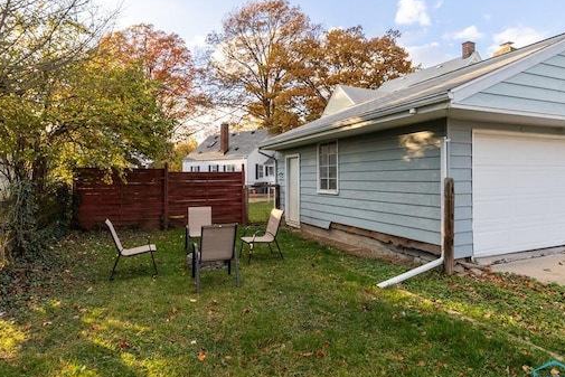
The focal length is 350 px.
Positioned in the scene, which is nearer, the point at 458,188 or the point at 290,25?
the point at 458,188

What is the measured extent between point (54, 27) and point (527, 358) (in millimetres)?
6166

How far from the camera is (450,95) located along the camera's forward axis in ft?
15.0

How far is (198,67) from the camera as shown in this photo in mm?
23918

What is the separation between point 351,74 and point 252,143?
1172 centimetres

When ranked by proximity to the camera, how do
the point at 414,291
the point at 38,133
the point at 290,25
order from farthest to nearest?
the point at 290,25 > the point at 38,133 > the point at 414,291

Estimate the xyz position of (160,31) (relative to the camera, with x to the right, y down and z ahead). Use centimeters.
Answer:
(-749, -968, 2176)

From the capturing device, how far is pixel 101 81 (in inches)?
278

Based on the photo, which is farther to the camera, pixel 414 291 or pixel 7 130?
pixel 7 130

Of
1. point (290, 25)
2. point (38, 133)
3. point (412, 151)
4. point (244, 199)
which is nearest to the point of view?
point (412, 151)

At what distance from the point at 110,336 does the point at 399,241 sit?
482 centimetres

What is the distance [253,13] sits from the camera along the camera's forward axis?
24.6 metres

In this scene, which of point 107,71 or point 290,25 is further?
point 290,25

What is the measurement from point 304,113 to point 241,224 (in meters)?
14.9

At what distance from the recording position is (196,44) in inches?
947

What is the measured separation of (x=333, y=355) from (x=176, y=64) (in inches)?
886

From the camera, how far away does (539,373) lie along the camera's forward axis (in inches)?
108

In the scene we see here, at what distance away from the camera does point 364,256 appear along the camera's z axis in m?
6.93

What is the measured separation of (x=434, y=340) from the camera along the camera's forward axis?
328 cm

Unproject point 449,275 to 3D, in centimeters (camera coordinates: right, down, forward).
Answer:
(248, 129, 525)

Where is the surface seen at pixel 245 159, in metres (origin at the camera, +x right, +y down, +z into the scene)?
(-3.16, -2.56, 30.80)

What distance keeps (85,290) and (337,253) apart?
4.45 metres

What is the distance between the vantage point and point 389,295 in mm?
4520
